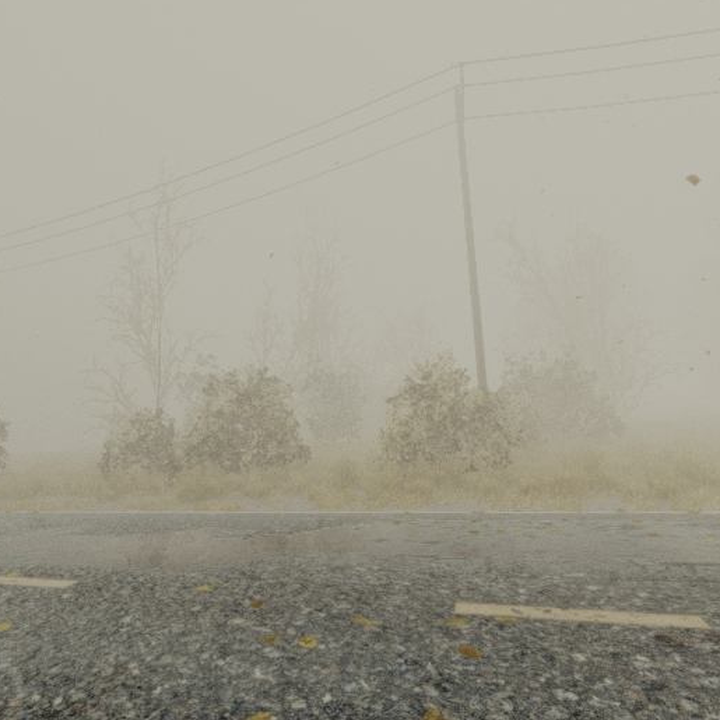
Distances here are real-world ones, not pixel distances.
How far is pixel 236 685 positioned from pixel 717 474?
8.91 metres

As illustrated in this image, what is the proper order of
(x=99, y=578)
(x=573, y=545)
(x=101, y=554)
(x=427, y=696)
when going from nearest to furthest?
1. (x=427, y=696)
2. (x=99, y=578)
3. (x=573, y=545)
4. (x=101, y=554)

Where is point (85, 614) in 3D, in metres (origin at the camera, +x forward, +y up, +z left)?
(3.29, -2.00, 2.14)

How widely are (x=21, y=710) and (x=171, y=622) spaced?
3.29 feet

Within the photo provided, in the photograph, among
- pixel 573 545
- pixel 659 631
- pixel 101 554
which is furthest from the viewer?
pixel 101 554

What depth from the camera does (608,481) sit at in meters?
8.41

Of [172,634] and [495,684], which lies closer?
[495,684]

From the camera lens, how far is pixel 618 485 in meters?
8.33

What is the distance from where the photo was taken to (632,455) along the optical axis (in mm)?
10421

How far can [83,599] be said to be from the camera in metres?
3.59

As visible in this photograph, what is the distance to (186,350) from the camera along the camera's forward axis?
60.1ft

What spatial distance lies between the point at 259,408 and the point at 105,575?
9100 mm

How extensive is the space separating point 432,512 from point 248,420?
8.08 meters

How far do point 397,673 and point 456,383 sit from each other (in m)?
9.11

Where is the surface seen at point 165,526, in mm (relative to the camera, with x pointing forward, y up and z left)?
(6384, -2499, 2896)

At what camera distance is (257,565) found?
426cm

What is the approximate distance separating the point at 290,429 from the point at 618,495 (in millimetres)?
7907

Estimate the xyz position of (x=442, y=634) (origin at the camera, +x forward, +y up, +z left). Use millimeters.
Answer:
(2756, -1746, -517)

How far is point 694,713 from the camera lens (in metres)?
1.97

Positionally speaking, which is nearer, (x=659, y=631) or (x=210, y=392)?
(x=659, y=631)

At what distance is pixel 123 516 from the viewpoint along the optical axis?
747 centimetres

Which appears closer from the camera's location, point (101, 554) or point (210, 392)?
point (101, 554)

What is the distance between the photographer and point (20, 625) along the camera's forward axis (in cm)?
315
